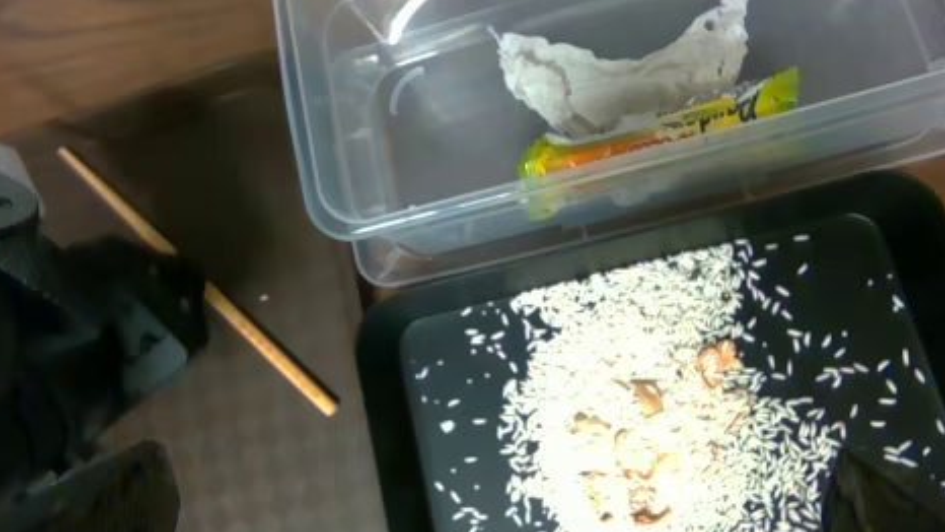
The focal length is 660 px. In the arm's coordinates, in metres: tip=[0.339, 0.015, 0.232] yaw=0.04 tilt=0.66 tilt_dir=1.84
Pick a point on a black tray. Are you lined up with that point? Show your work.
Black tray: at (883, 208)
Going straight down, the gripper lands at: (574, 433)
Offset right in the picture ≈ 0.150 m
Offset up in the picture ≈ 0.107 m
Picture right, in the arm's axes = (cos(yaw), sin(yaw)) = (cos(0.04), sin(0.04)) = (0.999, 0.040)
Picture up, in the arm's axes = (-sin(yaw), cos(yaw)) = (-0.040, 0.999)
Move = offset right × picture right + offset up × picture up = 0.150 × (0.999, 0.040) + 0.107 × (-0.040, 0.999) = (0.146, 0.113) m
Goal = tip + move = (0.339, 0.015) + (0.146, 0.113) = (0.485, 0.128) m
Length of the move = √(0.146² + 0.113²) = 0.185 m
Lined up (within 0.02 m)? 0.185 ≥ 0.02, so no
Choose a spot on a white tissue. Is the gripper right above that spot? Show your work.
White tissue: at (580, 90)
Going straight down, the gripper lands at: (574, 433)
Offset right in the picture ≈ 0.009 m
Offset up in the picture ≈ 0.168 m
Picture right, in the arm's axes = (cos(yaw), sin(yaw)) = (cos(0.04), sin(0.04)) = (0.999, 0.040)
Picture up, in the arm's axes = (-sin(yaw), cos(yaw)) = (-0.040, 0.999)
Move = offset right × picture right + offset up × picture up = 0.009 × (0.999, 0.040) + 0.168 × (-0.040, 0.999) = (0.002, 0.168) m
Goal = tip + move = (0.339, 0.015) + (0.002, 0.168) = (0.341, 0.183) m
Length of the move = √(0.002² + 0.168²) = 0.168 m
Lined up (within 0.02 m)? 0.168 ≥ 0.02, so no
